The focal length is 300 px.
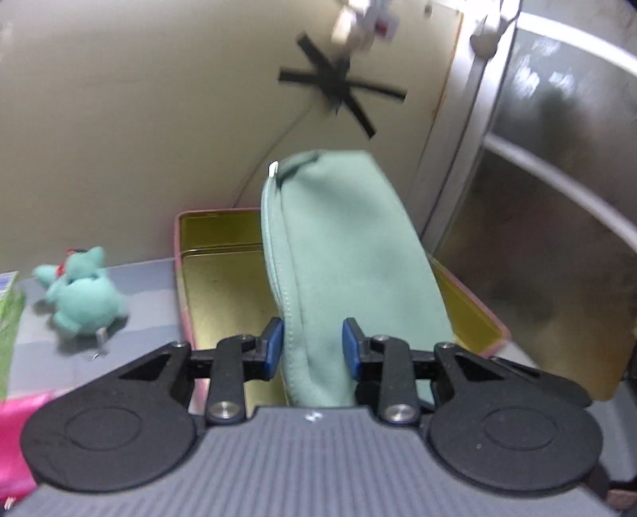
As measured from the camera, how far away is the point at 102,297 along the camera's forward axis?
0.746ft

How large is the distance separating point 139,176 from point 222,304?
0.179 metres

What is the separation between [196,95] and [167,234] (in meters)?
0.180

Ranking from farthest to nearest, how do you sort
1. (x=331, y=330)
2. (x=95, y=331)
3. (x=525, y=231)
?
1. (x=525, y=231)
2. (x=95, y=331)
3. (x=331, y=330)

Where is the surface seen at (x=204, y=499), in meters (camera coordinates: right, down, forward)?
(-0.019, 0.042, 0.036)

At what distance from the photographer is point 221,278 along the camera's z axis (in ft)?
1.185

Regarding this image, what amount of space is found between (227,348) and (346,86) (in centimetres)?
38.4

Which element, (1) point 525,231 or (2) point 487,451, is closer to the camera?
(2) point 487,451

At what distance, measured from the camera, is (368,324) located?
0.150 m

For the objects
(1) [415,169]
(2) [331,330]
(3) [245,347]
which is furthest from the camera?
(1) [415,169]

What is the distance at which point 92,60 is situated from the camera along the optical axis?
18.5 centimetres

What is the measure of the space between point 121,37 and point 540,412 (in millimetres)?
382

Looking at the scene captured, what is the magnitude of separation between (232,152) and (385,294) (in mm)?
277

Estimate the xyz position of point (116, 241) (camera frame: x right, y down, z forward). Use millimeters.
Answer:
(-246, -19, 317)

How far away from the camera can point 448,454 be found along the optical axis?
46 millimetres

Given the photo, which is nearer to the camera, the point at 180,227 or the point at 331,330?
the point at 331,330

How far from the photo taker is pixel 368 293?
156 millimetres

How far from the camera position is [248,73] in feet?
0.953

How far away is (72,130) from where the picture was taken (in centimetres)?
21.4

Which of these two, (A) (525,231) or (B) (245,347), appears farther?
(A) (525,231)

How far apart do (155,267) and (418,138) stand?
1.622 ft

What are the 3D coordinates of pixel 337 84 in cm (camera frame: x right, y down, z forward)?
(3.4, -23.2, 35.2)

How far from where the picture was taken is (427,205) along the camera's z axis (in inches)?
22.75
